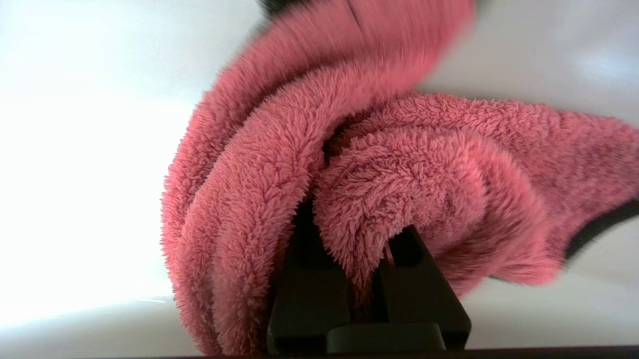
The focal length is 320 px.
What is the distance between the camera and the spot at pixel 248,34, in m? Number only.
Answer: 0.108
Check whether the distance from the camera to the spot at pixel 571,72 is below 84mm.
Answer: No.
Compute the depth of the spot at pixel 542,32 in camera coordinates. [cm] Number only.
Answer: 10.5
